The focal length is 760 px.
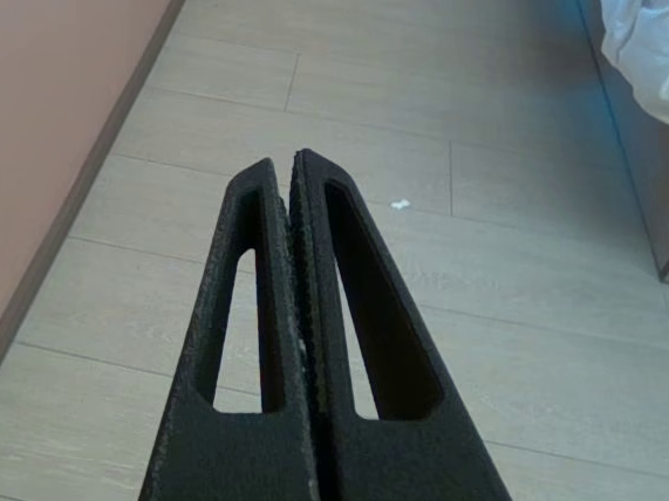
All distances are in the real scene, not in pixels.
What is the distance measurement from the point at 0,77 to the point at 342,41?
35.14 inches

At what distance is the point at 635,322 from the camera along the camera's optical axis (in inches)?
44.28

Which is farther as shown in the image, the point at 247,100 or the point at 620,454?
the point at 247,100

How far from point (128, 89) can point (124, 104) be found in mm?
29

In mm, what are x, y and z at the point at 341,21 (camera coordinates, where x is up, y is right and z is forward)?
(476, 11, 1584)

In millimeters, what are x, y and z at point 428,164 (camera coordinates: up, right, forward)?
(144, 150, 1297)

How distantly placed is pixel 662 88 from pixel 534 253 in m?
0.32

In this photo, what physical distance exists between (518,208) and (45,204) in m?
0.73

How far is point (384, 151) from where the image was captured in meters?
1.30

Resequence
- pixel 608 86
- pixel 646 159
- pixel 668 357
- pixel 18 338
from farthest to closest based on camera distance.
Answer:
pixel 608 86
pixel 646 159
pixel 668 357
pixel 18 338

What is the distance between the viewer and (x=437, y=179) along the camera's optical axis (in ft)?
4.17

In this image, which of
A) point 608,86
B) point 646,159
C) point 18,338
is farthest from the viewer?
point 608,86

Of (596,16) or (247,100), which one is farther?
(596,16)

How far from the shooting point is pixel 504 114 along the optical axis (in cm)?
143.6

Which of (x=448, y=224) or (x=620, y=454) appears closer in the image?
(x=620, y=454)

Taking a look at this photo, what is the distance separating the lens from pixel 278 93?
136.8cm

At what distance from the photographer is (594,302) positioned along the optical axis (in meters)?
1.14

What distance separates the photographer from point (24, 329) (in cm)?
92.9

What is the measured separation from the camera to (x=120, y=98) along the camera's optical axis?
1.21 meters

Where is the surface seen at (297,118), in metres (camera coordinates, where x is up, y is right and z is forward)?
(0.230, -0.068, 1.327)

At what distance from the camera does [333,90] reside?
1402mm

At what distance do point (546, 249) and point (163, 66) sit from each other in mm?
733

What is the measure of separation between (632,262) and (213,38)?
84.1 centimetres
